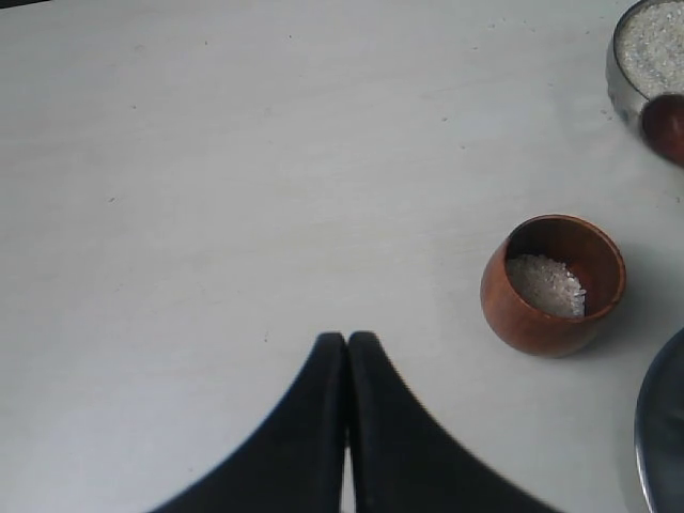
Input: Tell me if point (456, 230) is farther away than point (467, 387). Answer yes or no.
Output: Yes
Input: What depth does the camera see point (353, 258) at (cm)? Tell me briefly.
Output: Seen from the camera, point (353, 258) lies at a depth of 40 cm.
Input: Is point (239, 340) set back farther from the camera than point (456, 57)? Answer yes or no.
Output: No
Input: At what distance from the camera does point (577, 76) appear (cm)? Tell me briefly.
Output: Point (577, 76) is at a depth of 46 cm.
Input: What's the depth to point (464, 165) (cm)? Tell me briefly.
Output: Point (464, 165) has a depth from the camera of 43 cm.
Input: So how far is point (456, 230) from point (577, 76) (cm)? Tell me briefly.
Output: The real-world distance between point (456, 230) and point (577, 76) is approximately 19 cm.
